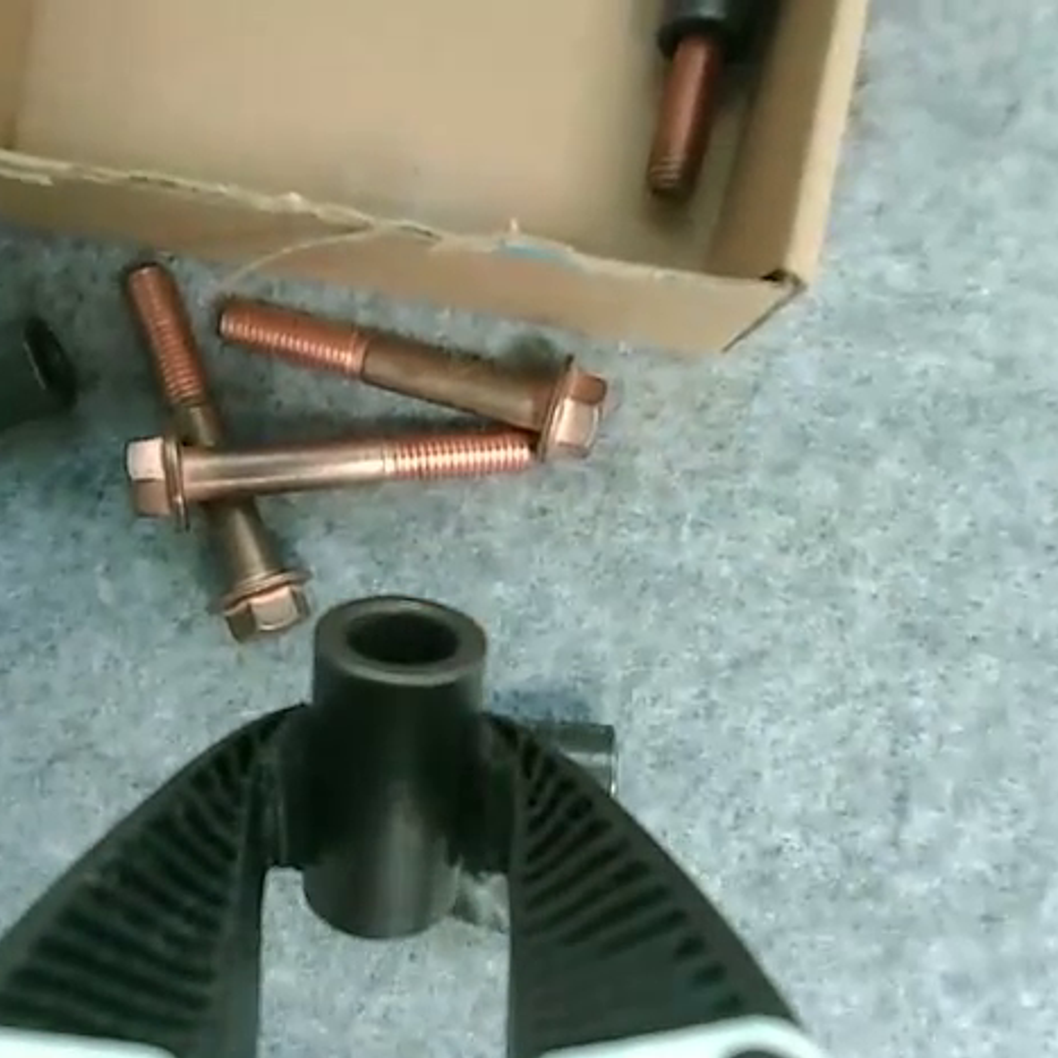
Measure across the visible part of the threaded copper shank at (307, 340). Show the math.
Real span ≈ 3.0 cm
Edge pixels: (220, 316), (364, 356)
Span in the image = √((364 − 220)² + (356 − 316)²) = 149 px
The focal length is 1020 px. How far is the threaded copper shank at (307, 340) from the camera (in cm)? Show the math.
Depth = focal length × real span / span in the image = 1020 × 3.0 / 149 = 20.5 cm
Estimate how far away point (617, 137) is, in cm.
20.3
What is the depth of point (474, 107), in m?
0.20
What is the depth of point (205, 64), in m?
0.20
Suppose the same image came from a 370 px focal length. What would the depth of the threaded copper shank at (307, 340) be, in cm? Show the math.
Depth = focal length × real span / span in the image = 370 × 3.0 / 149 = 7.4 cm
